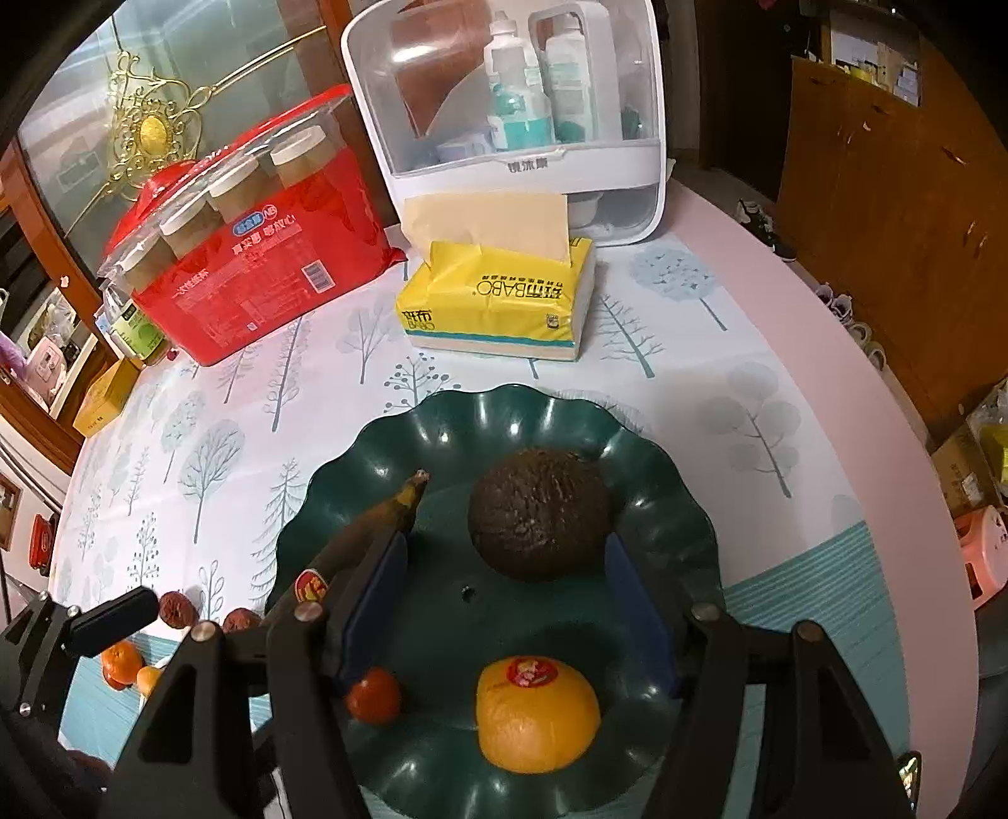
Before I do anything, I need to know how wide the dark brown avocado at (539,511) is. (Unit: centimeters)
6.3 centimeters
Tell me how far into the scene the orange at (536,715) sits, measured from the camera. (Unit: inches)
4.4 inches
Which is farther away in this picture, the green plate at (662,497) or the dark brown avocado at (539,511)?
The green plate
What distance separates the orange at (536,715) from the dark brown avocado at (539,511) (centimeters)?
8.1 centimeters
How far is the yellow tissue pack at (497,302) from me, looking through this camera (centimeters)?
23.9 centimeters
